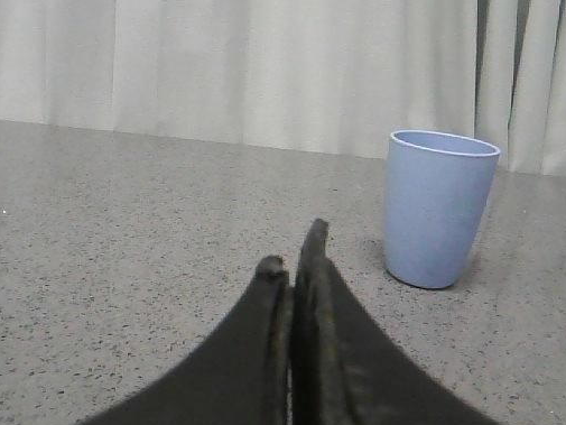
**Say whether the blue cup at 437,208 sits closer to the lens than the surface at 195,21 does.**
Yes.

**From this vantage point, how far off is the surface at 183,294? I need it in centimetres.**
36.4 cm.

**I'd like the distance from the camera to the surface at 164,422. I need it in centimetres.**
6.1 cm.

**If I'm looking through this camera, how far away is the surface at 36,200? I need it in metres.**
0.499 m.

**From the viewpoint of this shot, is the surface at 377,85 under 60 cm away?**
No.

